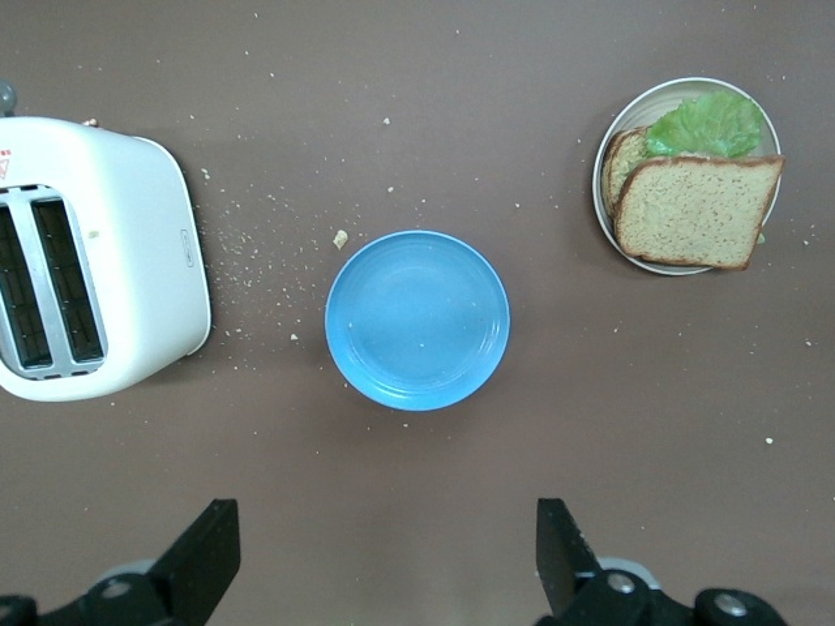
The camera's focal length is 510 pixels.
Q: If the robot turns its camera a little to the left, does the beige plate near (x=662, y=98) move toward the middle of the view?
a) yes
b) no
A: b
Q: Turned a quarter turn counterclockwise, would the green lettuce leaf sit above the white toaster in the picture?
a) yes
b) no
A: a
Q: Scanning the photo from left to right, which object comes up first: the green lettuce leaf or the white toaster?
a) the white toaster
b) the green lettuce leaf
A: a
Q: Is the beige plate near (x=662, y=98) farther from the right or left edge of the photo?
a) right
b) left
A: b
